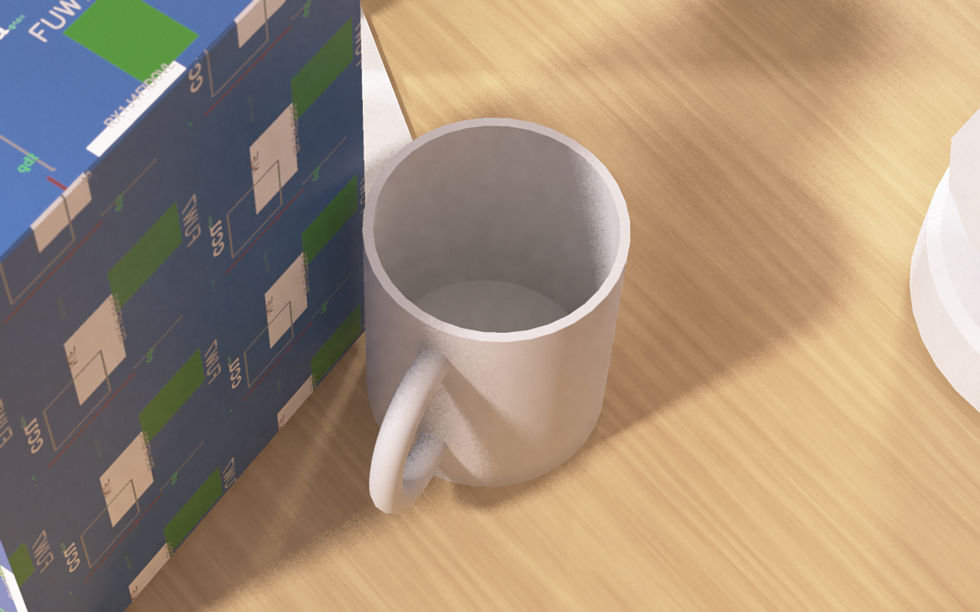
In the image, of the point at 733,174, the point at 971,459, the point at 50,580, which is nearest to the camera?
the point at 50,580

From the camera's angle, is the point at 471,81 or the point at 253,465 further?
the point at 471,81

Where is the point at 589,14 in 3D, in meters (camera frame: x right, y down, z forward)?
(0.036, -0.108, 0.792)

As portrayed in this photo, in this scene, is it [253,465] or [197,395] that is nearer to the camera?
[197,395]

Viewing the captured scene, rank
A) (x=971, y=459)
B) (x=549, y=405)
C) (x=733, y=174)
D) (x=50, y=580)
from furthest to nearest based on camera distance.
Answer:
(x=733, y=174)
(x=971, y=459)
(x=549, y=405)
(x=50, y=580)

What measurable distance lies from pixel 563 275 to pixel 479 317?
33 millimetres

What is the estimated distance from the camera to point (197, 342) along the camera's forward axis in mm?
598

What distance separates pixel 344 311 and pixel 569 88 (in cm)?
14.0

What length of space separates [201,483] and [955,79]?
0.317 m

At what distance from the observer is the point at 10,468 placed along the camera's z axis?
0.538 meters

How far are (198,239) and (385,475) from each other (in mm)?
100

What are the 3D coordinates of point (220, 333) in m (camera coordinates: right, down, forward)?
(-0.076, 0.008, 0.609)

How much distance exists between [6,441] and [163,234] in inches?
2.54

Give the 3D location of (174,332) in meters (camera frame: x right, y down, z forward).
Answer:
(-0.085, 0.007, 0.581)

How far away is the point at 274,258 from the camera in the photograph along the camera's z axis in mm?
614

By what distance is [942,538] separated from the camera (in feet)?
2.253

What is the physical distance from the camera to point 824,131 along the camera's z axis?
0.768 meters

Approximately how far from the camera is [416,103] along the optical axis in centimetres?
76.8

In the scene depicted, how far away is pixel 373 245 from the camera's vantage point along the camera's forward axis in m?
0.626

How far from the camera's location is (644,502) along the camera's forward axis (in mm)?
689

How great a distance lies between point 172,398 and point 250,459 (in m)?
0.086

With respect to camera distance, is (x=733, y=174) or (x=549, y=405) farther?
(x=733, y=174)

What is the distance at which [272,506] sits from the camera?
0.684 m
